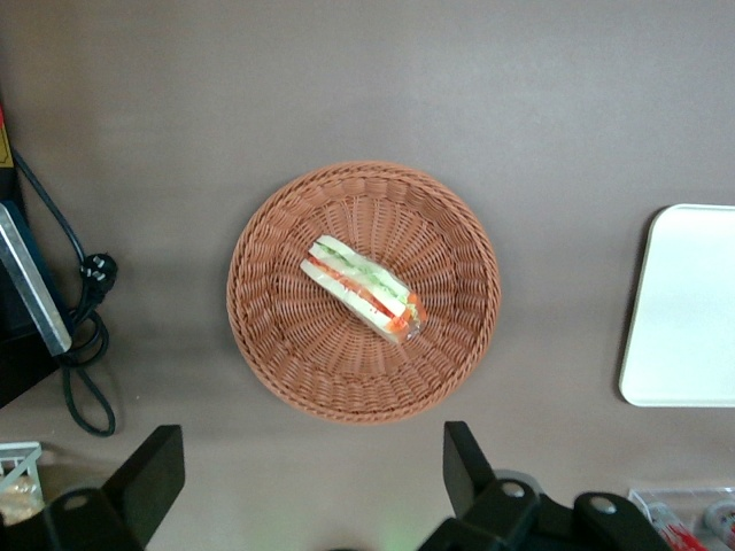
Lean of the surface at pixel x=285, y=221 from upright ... 32°
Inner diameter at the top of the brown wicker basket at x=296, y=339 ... 27 cm
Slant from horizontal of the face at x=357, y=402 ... 55°
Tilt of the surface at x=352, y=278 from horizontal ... 57°
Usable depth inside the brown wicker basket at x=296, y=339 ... 4 cm
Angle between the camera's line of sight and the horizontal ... 76°
